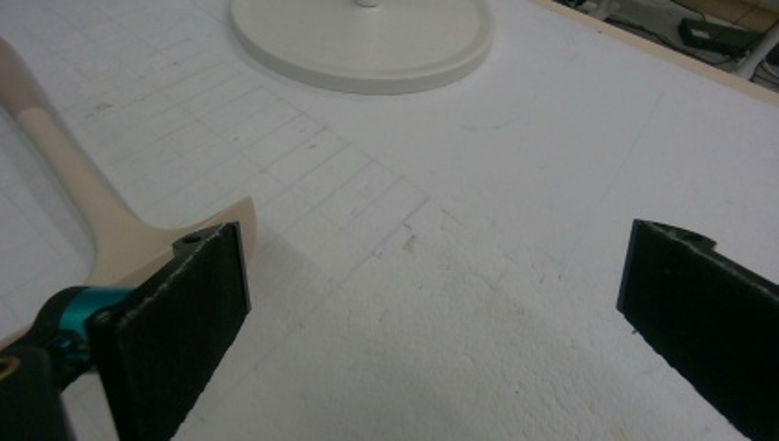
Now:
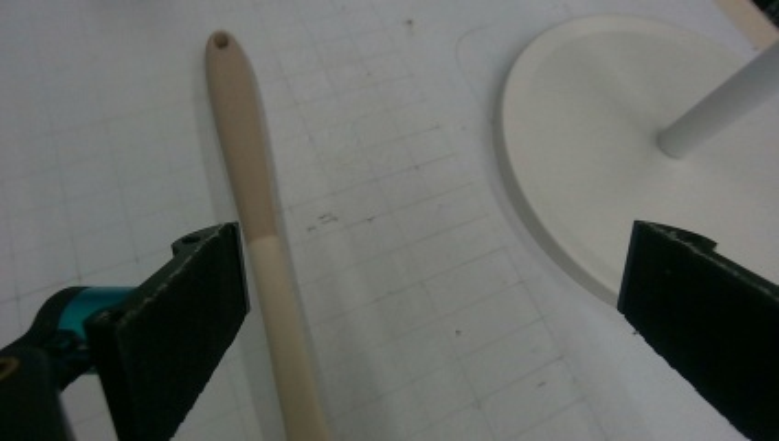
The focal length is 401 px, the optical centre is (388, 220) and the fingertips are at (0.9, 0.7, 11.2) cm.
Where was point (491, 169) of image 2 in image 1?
[238, 51]
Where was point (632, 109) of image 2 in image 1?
out of view
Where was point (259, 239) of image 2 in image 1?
[26, 111]
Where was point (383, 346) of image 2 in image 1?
[172, 161]
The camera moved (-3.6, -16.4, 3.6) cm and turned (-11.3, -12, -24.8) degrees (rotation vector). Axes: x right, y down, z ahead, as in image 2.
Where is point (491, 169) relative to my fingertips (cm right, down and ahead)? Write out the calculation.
In image 1: (238, 51)
Lens distortion: small
Corrected for the turn = (238, 51) rotated by (11.3, 12, 24.8) degrees = (421, -77)
Parallax in y = -77 - 169 = -246 px
Pixels from centre = -77 - 220 = -297 px
Depth = (focal length * move down - pixels from centre * move ahead) / parallax = (401 * (-16.4) - (-297) * 3.6) / (-246) = (-6576.4 - (-1069.2)) / (-246) = -5507.2 / (-246) = 22.4 cm
Right of the camera = (x - centre x) * depth / focal length = (491 - 388) * 22.4 / 401 = 5.8 cm
Down from the camera = (y - centre y) * depth / focal length = (169 - 220) * 22.4 / 401 = -2.8 cm
Offset = (right, down, depth) - fingertips = (5.8, -2.8, 22.4) - (0.9, 0.7, 11.2) = (4.9, -3.5, 11.2) cm
If I closed now, would that point be between the fingertips? no
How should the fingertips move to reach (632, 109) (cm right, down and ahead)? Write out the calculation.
In image 1: out of view, so can't triangulate
Depth by eye ~ 23.8 cm
Right of the camera = (x - centre x) * depth / focal length = (632 - 388) * 23.8 / 401 = 14.5 cm
Down from the camera = (y - centre y) * depth / focal length = (109 - 220) * 23.8 / 401 = -6.6 cm
Offset = (right, down, depth) - fingertips = (14.5, -6.6, 23.8) - (0.9, 0.7, 11.2) = (13.6, -7.3, 12.6) cm
If I closed now, would that point be between the fingertips? no
